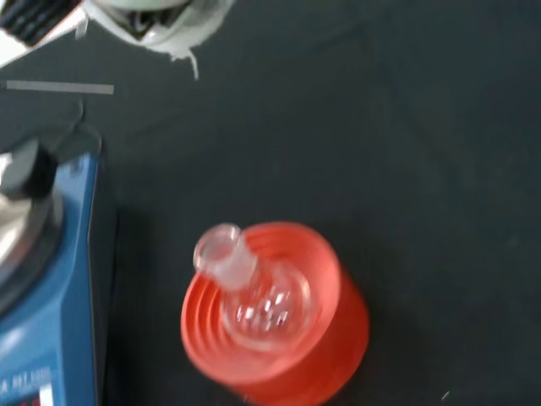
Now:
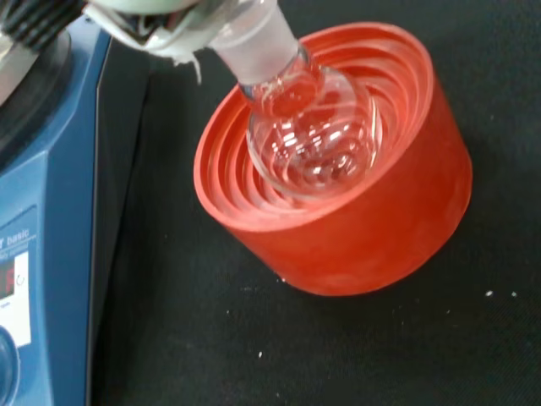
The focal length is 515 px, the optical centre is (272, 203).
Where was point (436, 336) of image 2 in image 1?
out of view
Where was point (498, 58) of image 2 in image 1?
[382, 236]
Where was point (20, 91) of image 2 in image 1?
[31, 251]
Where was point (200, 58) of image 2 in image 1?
[163, 198]
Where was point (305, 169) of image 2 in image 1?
[261, 330]
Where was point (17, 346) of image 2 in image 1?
out of view
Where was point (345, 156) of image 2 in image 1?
[287, 322]
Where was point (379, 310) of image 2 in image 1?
out of view
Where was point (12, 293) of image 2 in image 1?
out of view
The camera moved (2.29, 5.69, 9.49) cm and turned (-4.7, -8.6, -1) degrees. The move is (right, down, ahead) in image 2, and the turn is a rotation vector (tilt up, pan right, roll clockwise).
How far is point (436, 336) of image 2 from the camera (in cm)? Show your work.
In image 1: out of view, so can't triangulate
Estimated depth: about 16.5 cm
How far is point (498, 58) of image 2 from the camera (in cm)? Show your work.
In image 1: (382, 236)
Lens distortion: small
Corrected for the turn = (382, 236) rotated by (4.7, 8.6, 1) degrees = (466, 197)
Parallax in y = 197 - 58 = 139 px
Pixels from centre = 197 - 203 = -6 px
Depth = (focal length * move down - pixels from centre * move ahead) / parallax = (515 * 5.69 - (-6) * 9.49) / 139 = (2930.35 - (-56.94)) / 139 = 2987.29 / 139 = 21.5 cm
